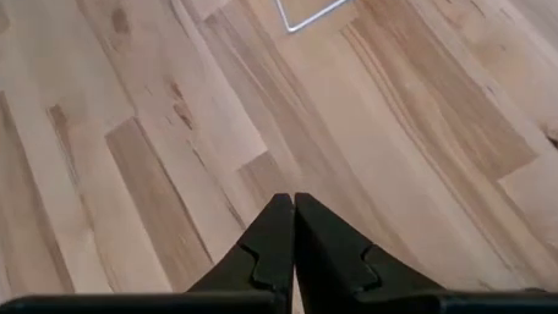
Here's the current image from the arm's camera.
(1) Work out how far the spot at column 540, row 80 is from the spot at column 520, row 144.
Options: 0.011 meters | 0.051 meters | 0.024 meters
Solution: 0.051 meters
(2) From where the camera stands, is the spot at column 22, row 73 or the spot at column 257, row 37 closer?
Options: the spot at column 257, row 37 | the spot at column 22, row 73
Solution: the spot at column 257, row 37
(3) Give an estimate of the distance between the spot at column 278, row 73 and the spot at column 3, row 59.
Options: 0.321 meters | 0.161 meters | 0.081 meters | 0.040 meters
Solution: 0.321 meters
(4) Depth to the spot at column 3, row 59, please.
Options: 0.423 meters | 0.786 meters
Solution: 0.423 meters
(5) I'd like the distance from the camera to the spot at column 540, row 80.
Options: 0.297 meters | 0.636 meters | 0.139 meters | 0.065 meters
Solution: 0.297 meters
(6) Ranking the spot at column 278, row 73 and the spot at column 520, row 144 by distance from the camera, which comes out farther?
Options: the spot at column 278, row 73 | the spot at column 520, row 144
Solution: the spot at column 278, row 73
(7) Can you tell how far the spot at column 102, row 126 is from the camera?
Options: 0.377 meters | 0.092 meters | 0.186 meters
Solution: 0.377 meters
